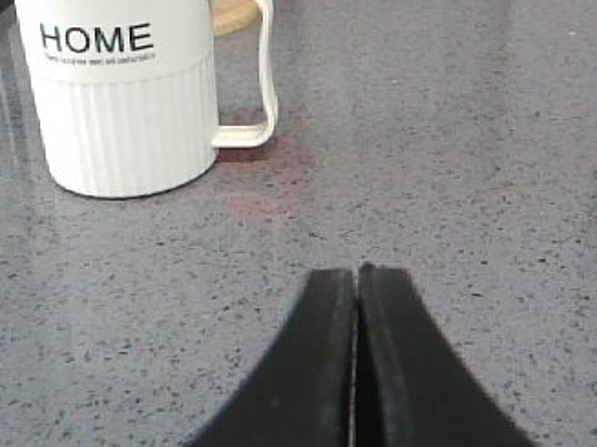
Prompt: Report the depth value at the spot at [554, 92]. Measure in inches.
Response: 18.8

Prompt: ok so the spot at [55, 384] and the spot at [311, 270], which one is further away from the camera in this shot
Response: spot at [311, 270]

Prompt: Estimate the camera's range to the spot at [375, 241]. Measure in inches.
Response: 14.0

Prompt: How far apart are the spot at [232, 55] and the spot at [185, 19] in real space, point to point (inches)?
Response: 7.0

Prompt: Quick check: how far is the spot at [554, 92] from the spot at [375, 241] (inches)?
Response: 7.1

